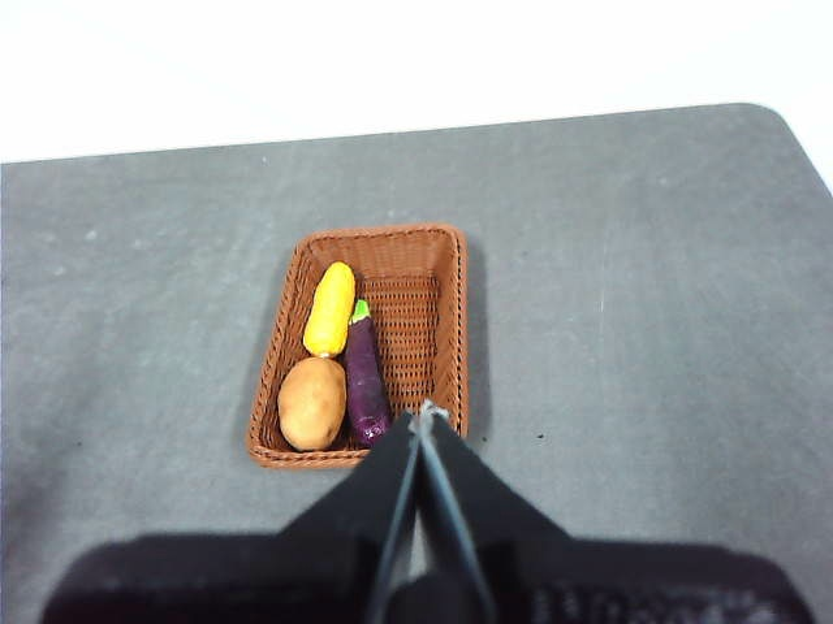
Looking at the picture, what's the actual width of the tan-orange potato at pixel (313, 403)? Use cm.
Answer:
I'd estimate 5.9 centimeters.
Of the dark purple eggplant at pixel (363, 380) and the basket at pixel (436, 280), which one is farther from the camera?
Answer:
Probably the basket.
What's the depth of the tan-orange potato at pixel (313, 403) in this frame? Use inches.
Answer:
Maybe 19.9 inches.
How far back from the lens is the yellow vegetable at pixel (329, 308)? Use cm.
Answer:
Roughly 60.3 centimeters from the viewpoint.
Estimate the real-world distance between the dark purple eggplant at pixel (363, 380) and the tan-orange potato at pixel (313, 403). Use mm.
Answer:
Close to 59 millimeters.
